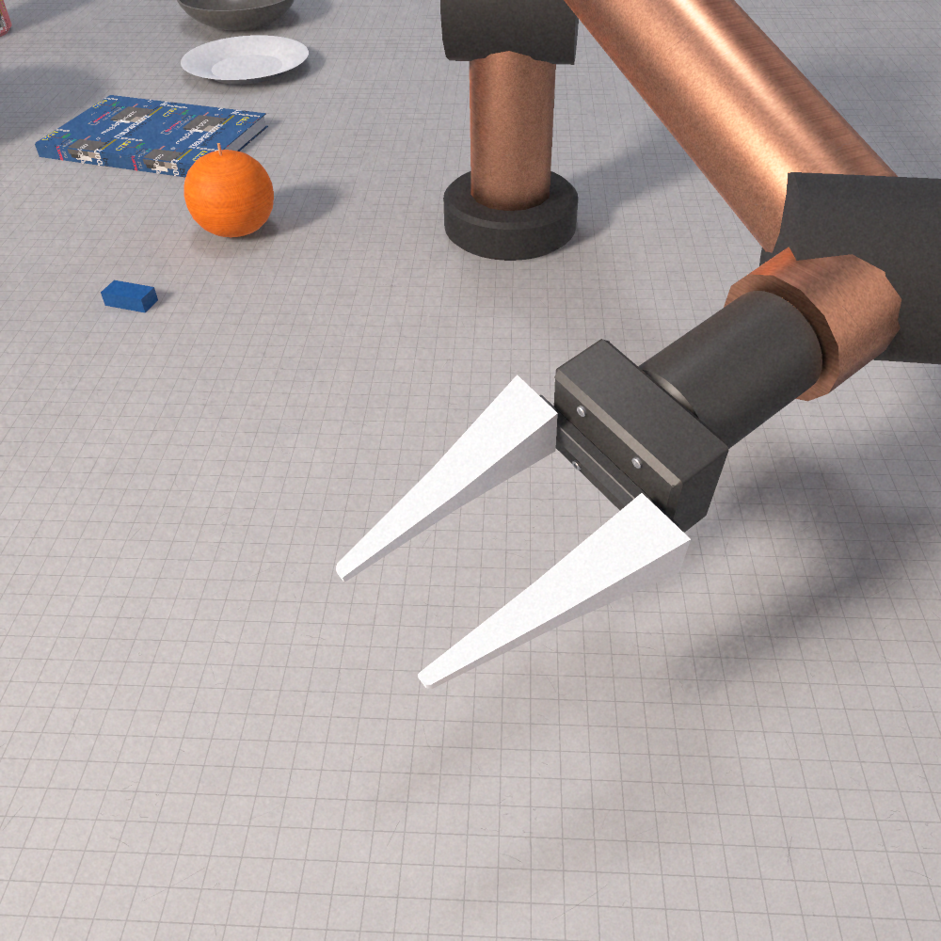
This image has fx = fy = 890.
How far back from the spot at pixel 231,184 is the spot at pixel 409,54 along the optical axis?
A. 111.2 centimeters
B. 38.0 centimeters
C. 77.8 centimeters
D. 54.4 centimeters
B
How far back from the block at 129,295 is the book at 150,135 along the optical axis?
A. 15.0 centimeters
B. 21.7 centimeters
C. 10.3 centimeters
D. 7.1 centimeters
B
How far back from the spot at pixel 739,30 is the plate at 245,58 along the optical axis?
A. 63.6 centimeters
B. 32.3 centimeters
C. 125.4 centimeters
A
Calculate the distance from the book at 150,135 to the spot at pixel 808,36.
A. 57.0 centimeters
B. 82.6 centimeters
B
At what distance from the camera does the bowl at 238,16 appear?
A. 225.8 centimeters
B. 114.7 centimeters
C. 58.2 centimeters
B
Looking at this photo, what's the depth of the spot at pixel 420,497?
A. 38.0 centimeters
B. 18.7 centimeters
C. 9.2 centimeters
A
